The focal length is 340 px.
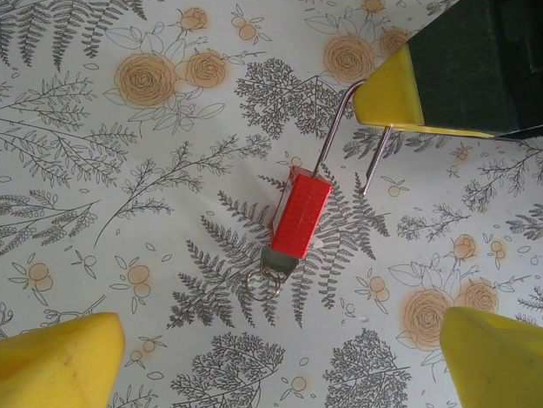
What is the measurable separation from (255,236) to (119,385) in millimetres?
120

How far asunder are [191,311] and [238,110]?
137 millimetres

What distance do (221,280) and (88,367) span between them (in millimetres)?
137

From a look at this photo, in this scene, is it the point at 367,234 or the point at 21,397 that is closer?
the point at 21,397

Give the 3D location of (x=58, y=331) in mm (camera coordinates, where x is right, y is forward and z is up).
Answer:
(-51, 80, -30)

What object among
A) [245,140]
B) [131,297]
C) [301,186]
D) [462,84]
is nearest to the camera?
[462,84]

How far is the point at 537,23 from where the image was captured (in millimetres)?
126

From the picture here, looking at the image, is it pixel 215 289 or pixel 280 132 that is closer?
pixel 215 289

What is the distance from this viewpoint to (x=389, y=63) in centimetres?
14.8

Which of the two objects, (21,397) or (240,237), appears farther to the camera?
(240,237)

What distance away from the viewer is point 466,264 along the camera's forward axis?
23.9 cm

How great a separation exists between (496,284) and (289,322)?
153 millimetres

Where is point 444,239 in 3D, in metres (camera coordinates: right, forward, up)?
(0.124, 0.240, -0.026)

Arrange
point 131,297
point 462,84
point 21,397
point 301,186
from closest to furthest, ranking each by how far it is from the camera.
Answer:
point 21,397 → point 462,84 → point 301,186 → point 131,297

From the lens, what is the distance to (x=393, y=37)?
260 mm

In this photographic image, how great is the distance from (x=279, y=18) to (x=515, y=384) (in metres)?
0.256

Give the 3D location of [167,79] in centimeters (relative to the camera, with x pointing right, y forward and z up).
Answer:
(-7.1, 23.2, 8.5)

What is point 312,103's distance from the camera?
0.797 ft

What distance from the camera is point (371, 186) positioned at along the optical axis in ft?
0.784

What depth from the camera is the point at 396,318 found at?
0.744 ft

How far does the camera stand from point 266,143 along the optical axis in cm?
23.4

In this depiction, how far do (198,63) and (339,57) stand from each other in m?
0.103

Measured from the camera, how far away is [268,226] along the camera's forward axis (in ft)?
0.739
